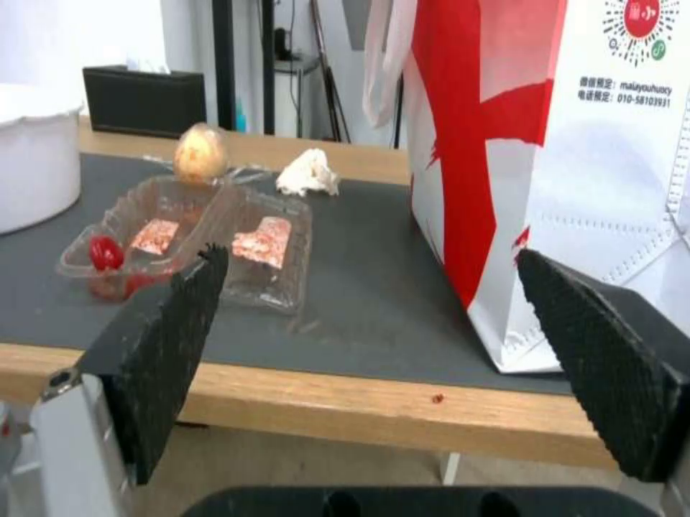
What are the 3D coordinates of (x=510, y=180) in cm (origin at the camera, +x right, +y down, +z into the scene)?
(12.3, -4.3, 26.0)

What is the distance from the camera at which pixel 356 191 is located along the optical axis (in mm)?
579

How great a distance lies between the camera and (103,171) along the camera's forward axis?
560mm

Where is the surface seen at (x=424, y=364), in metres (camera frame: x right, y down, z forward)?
(0.065, 0.067, 0.290)

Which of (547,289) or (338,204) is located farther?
(338,204)

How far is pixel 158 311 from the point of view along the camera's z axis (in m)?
0.087

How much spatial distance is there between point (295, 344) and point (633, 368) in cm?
24.2

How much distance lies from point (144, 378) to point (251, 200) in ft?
1.376

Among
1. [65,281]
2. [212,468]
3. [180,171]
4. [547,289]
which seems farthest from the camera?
[212,468]

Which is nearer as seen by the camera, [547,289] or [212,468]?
[547,289]

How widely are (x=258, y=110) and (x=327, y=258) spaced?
1.402 meters

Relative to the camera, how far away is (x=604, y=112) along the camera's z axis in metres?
0.235

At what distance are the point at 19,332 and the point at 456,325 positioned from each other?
0.366 meters

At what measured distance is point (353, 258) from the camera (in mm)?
406

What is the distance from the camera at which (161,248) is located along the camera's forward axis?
1.196 feet

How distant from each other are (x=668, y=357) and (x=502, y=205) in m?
0.209

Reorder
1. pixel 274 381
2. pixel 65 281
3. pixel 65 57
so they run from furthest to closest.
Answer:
pixel 65 57 > pixel 65 281 > pixel 274 381

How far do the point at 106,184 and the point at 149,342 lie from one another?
54.4cm

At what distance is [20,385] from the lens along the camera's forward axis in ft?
0.843

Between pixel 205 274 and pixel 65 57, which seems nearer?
pixel 205 274

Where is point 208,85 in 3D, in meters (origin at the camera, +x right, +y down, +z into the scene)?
(-0.410, -0.386, 1.047)

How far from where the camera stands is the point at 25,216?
0.383 meters

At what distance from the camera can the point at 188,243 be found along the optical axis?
1.198 feet
